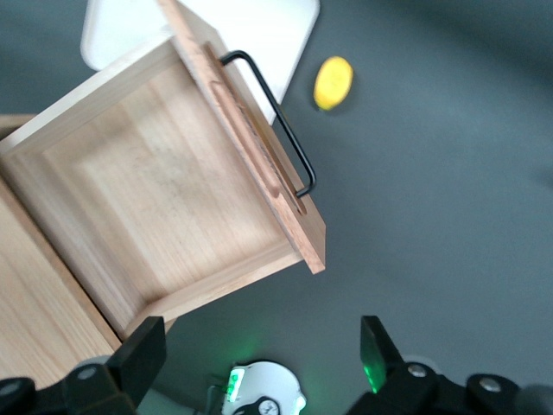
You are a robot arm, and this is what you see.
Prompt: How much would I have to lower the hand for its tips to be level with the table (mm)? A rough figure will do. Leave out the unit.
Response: 492

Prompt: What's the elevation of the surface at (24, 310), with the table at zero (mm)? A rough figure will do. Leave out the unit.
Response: 365

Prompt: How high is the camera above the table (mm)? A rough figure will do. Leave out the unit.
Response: 621

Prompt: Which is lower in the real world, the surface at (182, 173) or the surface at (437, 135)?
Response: surface at (437, 135)

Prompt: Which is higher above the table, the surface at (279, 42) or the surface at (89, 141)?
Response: surface at (89, 141)

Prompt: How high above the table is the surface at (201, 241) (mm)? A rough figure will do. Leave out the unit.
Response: 260

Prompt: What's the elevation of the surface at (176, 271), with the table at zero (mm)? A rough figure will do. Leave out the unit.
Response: 266

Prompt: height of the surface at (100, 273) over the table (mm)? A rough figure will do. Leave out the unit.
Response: 300

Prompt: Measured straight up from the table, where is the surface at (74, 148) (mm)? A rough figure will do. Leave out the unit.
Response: 273

